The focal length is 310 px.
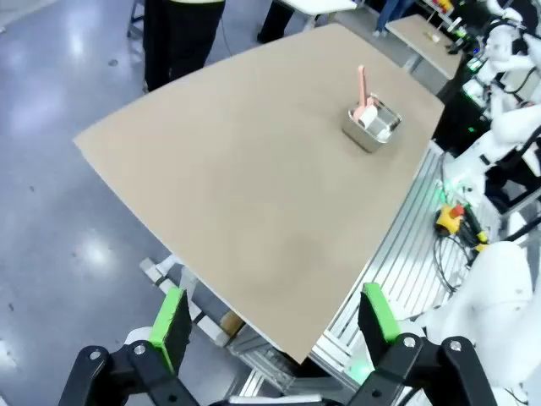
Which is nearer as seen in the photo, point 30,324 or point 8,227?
point 30,324

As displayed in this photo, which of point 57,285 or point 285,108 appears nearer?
point 285,108

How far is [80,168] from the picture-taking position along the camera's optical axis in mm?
1340

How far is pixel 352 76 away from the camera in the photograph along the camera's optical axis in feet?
3.50

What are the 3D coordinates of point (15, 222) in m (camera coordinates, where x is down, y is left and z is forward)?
(0.070, 1.175, 1.077)

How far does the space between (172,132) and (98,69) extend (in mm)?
1603

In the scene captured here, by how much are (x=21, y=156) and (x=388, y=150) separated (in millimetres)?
1694

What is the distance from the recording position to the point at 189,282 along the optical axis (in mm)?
486

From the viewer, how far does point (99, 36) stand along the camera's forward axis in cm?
181.8

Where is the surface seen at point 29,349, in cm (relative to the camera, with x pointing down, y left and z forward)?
(57.9, 98.1, 87.8)

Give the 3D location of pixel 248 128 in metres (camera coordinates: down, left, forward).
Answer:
(-0.185, 0.047, 0.698)

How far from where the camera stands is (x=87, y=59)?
5.494ft

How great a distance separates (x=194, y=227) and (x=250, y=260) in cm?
11.4

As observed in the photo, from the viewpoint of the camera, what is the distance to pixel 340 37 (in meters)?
1.25

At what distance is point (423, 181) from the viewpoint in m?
0.92

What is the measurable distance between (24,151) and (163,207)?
53.04 inches

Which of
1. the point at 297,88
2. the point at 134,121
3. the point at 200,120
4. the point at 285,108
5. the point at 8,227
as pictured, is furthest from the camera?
the point at 8,227

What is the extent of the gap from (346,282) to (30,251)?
1301 mm

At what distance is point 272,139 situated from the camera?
71.0cm

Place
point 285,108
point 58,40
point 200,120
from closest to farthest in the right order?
point 200,120 < point 285,108 < point 58,40

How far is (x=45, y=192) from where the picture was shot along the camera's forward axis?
3.957 feet

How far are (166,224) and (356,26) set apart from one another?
3.94 metres
